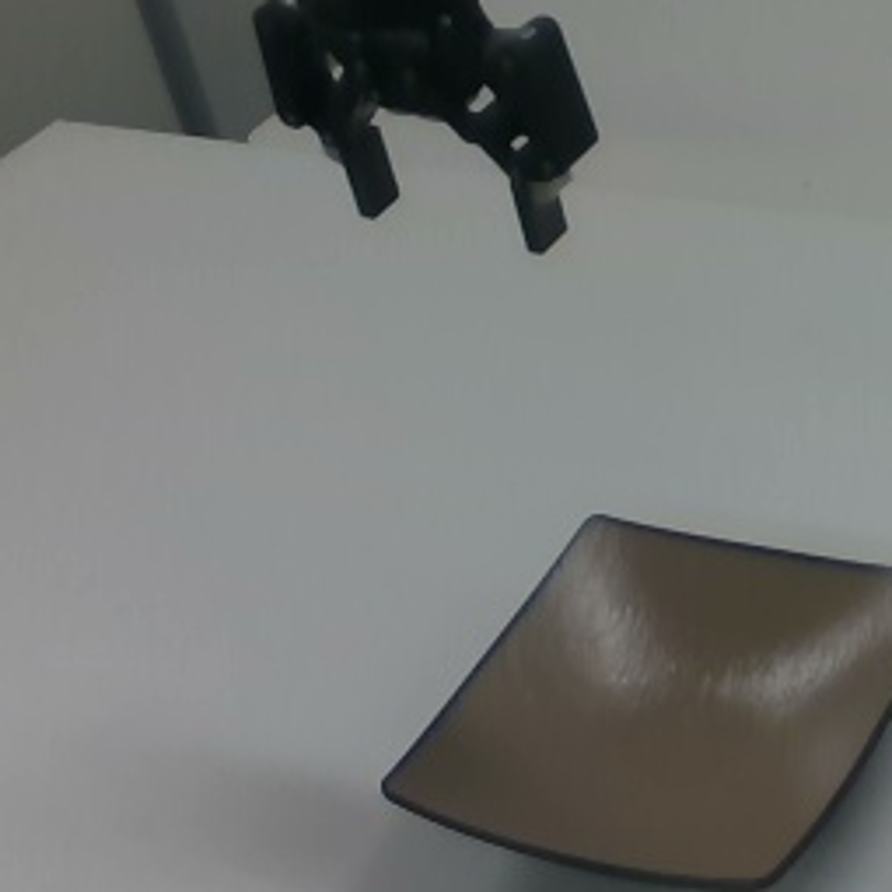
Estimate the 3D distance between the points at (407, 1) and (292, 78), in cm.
10.5
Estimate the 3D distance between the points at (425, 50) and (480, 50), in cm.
2.4
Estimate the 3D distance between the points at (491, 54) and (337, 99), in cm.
8.4
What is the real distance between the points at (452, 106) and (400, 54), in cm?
3.1
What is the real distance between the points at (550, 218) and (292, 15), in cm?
13.8
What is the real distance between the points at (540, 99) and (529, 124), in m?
0.012
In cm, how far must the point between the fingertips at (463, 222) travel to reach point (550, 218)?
5.9
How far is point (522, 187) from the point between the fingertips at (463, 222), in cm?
6.0
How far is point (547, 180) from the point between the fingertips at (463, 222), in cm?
6.5
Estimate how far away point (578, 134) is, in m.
0.855
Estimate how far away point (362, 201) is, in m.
0.925
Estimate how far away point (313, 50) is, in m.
0.903
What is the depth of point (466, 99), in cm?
85.7
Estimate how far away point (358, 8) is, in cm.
81.4
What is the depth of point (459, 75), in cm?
84.3
